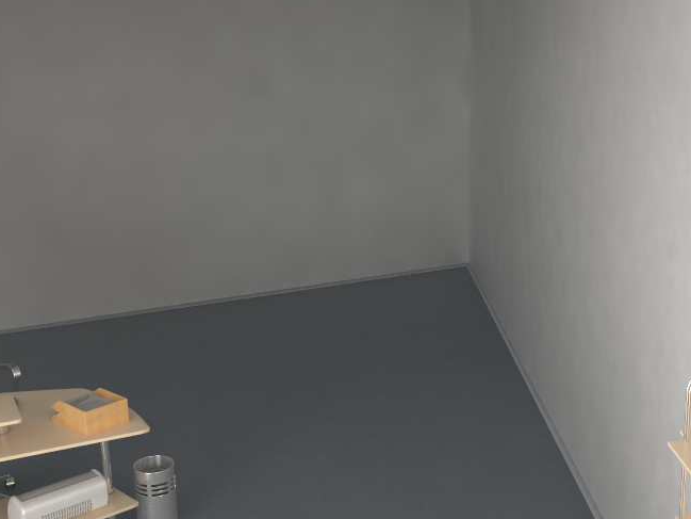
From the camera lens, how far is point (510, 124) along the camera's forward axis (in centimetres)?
743

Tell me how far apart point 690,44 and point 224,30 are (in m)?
5.97

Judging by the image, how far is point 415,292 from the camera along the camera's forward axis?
937cm

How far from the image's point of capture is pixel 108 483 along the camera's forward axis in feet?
15.1

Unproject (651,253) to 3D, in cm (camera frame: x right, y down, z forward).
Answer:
(126, -3, 395)

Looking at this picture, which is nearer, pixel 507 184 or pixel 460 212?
pixel 507 184

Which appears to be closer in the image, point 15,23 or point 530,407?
point 530,407

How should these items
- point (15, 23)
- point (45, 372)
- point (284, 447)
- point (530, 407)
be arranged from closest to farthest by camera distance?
point (284, 447) → point (530, 407) → point (45, 372) → point (15, 23)

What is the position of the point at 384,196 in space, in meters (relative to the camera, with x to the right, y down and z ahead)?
(0.41, -0.65, 9.85)

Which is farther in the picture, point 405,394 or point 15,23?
point 15,23

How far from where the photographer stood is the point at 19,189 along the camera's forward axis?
26.9ft

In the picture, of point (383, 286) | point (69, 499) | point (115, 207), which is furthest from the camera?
point (383, 286)

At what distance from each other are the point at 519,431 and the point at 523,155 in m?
2.05

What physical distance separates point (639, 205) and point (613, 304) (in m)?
0.63

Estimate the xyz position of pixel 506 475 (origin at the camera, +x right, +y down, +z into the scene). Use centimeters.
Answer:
(91, 122, 538)

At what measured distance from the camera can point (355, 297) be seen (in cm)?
924

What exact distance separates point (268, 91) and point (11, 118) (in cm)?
241

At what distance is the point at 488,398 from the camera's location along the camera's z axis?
258 inches

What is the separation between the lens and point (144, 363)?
743 centimetres

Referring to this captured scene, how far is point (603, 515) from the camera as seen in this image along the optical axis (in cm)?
484

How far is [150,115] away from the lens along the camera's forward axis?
859cm

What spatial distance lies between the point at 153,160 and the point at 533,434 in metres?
4.49

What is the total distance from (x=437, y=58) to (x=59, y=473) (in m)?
6.05
